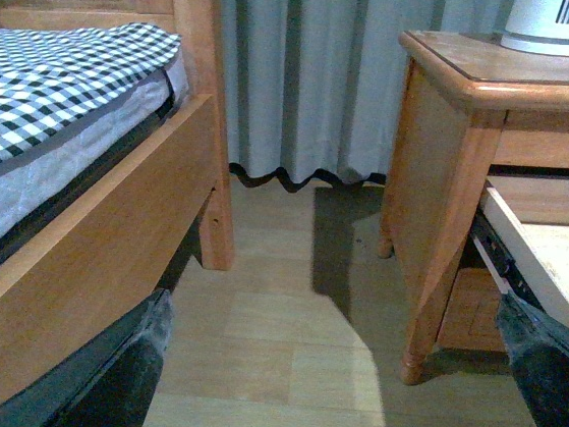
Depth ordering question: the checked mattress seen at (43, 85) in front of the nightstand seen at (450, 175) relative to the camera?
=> Yes.
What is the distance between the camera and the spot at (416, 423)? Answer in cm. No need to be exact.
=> The spot at (416, 423) sits about 59 centimetres away.
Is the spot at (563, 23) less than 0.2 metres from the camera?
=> No.
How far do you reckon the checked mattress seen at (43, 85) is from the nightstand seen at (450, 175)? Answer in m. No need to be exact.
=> Roughly 0.42 metres in a straight line.
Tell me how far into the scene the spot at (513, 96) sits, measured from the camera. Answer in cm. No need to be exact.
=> The depth is 40 centimetres.
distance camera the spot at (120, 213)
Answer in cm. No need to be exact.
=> Somewhere near 39 centimetres.
